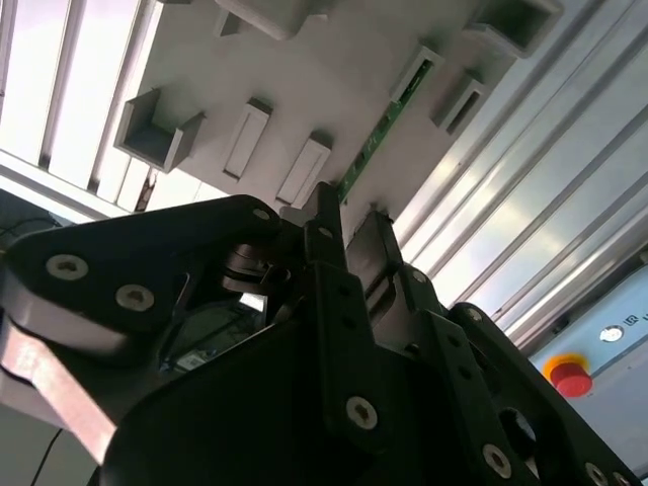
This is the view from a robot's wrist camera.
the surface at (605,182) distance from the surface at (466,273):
0.123 meters
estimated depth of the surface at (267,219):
0.116 meters
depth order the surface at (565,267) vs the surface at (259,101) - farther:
the surface at (565,267)
